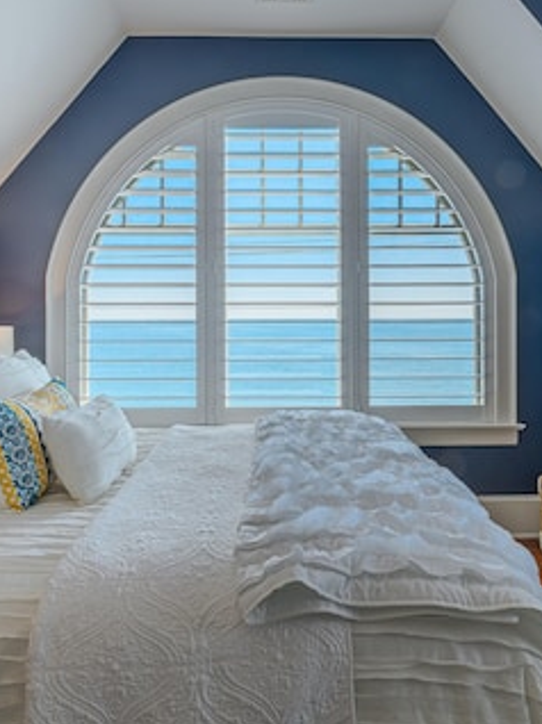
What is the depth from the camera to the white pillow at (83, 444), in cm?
173.0
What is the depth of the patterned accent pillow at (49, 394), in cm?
215.2
